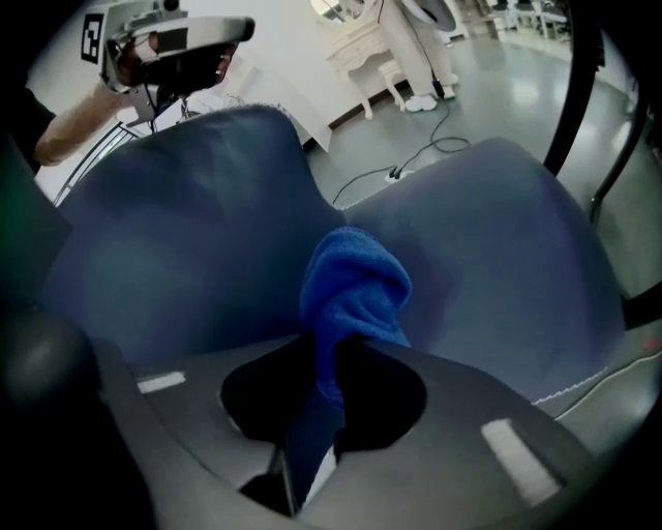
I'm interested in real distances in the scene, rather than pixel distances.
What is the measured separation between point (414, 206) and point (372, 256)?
0.201 m

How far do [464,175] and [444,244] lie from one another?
0.138 metres

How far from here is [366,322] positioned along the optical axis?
0.091 meters

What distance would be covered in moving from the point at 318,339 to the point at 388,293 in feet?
0.178

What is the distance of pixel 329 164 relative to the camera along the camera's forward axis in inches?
58.57

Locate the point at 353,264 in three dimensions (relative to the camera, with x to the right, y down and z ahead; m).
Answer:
(0.015, 0.003, 0.094)

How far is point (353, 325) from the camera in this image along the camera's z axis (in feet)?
0.289

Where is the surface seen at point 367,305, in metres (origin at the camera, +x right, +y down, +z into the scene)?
(0.024, 0.028, 0.093)

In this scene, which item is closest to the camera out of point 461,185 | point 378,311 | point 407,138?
point 378,311

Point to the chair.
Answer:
[186,239]

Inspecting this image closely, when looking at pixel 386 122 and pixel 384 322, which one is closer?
pixel 384 322

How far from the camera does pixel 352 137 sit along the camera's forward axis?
143.6cm

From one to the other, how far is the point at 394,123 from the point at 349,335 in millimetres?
1689

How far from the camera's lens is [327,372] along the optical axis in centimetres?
9.7

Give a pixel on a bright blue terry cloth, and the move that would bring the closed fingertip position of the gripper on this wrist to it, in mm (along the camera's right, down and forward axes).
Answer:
(354, 282), offset (23, -39, -11)

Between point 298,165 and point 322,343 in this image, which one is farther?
point 298,165

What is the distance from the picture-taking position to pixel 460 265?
0.163 m

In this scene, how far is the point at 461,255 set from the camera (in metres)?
0.166

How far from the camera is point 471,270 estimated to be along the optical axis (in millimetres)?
154
